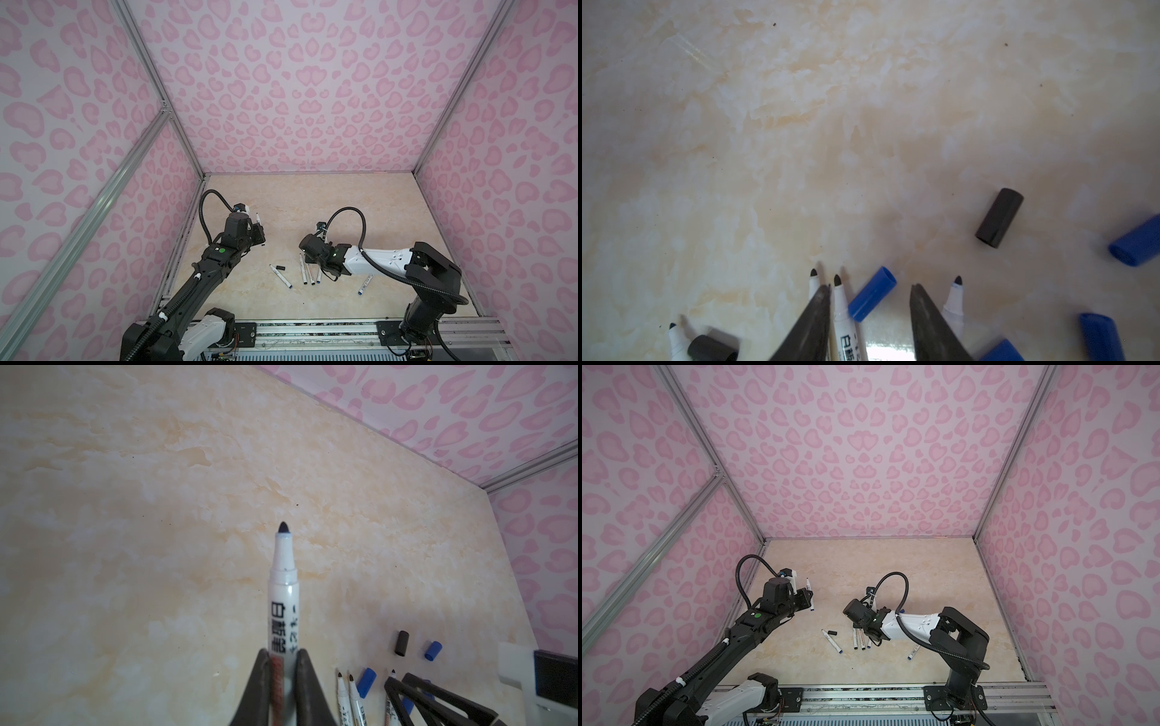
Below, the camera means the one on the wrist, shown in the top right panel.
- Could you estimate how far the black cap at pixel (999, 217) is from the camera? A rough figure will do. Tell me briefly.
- Close to 12 centimeters.
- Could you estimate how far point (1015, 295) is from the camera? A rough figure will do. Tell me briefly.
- Close to 12 centimeters.
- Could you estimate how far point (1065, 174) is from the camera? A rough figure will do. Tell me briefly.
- Close to 13 centimeters.
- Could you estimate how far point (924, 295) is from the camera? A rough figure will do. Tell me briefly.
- Close to 8 centimeters.
